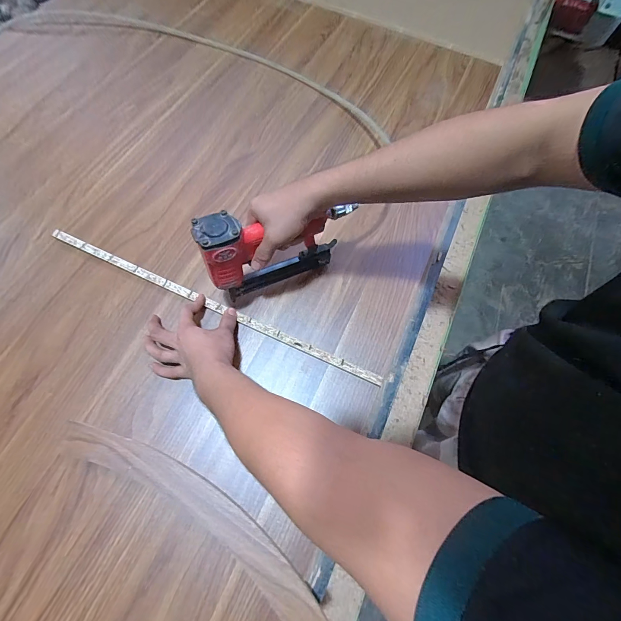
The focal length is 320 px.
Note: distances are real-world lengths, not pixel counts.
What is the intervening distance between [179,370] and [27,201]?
495 millimetres

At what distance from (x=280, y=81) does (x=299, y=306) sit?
62.0 cm

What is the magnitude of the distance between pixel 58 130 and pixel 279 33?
705mm

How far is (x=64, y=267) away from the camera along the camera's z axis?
588 mm

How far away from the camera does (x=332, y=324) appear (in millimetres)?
571

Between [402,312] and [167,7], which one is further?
[167,7]

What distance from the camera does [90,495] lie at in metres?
0.452

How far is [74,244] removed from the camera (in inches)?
23.40

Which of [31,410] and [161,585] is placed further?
[31,410]

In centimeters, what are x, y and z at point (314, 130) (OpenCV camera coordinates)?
(0.9, -43.1, 76.3)

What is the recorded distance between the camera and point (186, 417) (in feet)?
1.655

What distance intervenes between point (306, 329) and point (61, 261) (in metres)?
0.474

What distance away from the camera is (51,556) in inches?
16.78

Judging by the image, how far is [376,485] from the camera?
0.198 meters

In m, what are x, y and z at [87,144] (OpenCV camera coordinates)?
(-0.482, -0.358, 0.689)

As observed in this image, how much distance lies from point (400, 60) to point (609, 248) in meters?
1.497

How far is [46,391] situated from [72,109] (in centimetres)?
62.5

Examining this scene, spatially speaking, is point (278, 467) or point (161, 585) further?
point (161, 585)

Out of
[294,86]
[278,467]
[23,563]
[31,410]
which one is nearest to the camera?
[278,467]

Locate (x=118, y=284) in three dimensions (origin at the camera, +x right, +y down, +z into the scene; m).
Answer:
(-0.348, -0.048, 0.579)

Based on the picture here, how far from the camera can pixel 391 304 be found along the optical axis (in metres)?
0.595

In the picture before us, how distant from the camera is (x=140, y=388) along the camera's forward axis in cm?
51.1

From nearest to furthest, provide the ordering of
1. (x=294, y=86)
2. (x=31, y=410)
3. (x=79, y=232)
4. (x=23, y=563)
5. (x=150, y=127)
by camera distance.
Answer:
(x=23, y=563), (x=31, y=410), (x=79, y=232), (x=150, y=127), (x=294, y=86)
